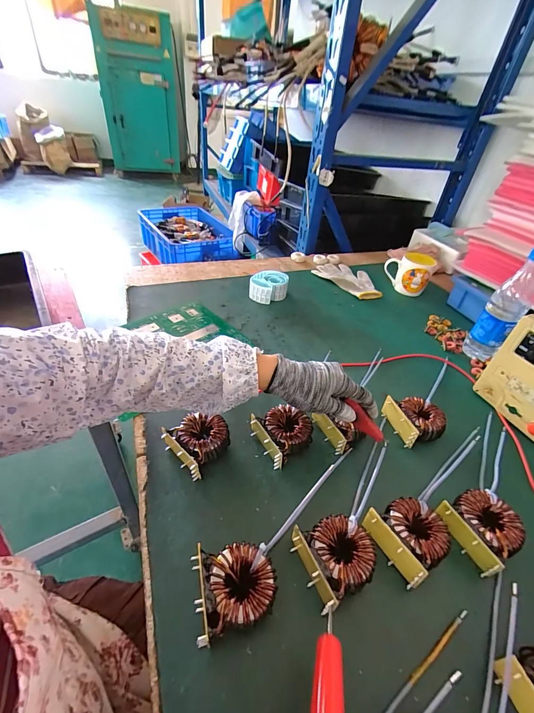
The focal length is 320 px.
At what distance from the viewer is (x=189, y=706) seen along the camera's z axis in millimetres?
258

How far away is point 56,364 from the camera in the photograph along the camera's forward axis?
0.891ft

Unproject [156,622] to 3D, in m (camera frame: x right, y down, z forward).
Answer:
(-0.104, 0.251, 0.298)

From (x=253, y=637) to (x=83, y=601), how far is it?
233 mm

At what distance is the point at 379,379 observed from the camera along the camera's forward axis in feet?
1.989

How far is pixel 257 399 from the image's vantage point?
52.4cm

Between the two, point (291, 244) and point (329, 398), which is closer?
point (329, 398)

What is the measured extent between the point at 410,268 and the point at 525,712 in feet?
2.614

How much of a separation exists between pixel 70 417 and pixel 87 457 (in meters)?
0.984

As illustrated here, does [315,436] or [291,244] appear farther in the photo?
[291,244]

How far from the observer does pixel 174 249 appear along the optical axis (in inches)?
63.75

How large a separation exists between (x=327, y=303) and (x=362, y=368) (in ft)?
0.809

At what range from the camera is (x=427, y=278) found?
0.838 metres

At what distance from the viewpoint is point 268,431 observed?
0.436 meters

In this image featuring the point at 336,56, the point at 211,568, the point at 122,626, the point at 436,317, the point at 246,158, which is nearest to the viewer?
the point at 211,568

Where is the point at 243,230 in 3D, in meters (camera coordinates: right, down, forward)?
(-0.122, -0.661, 1.662)

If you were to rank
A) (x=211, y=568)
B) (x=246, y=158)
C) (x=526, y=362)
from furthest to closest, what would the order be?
(x=246, y=158) → (x=526, y=362) → (x=211, y=568)

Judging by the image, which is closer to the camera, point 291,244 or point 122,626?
point 122,626

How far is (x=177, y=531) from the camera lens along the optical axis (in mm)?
360

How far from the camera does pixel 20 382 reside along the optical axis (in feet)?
0.800

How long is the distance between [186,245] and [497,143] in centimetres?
131.6

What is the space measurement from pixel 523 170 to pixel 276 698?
109.3cm

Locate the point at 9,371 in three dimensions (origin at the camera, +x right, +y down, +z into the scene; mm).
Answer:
(-194, 11, 239)
